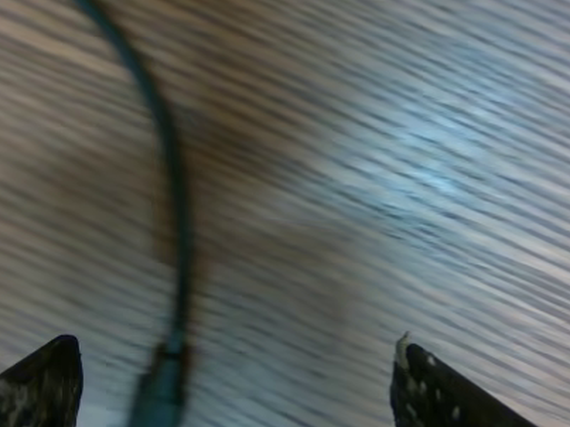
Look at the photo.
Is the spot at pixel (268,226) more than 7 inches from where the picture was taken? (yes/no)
no
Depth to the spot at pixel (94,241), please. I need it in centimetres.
about 12.3 centimetres
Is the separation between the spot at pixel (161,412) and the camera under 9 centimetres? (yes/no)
no
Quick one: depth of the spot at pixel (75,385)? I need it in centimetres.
about 9.1 centimetres
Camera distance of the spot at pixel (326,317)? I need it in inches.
about 5.1 inches
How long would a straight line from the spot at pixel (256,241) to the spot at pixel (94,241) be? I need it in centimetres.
about 4.5 centimetres
